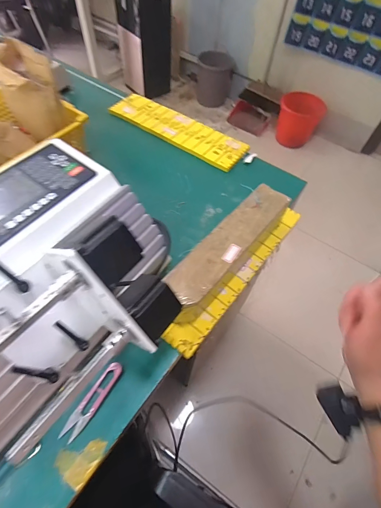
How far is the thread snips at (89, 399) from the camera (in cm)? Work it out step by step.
Endpoints: (118, 362), (59, 438)
Real span ≈ 12.7 cm
Apparent span = sqrt((118 - 59)^2 + (438 - 362)^2) = 96 px
Focal length ≈ 290 px
Distance from the camera = focal length * real span / apparent span = 290 * 12.7 / 96 = 38.4 cm
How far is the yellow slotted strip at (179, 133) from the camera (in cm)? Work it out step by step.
Endpoints: (120, 100), (240, 160)
Real span ≈ 32.3 cm
Apparent span = sqrt((240 - 120)^2 + (160 - 100)^2) = 134 px
Distance from the camera = focal length * real span / apparent span = 290 * 32.3 / 134 = 69.9 cm
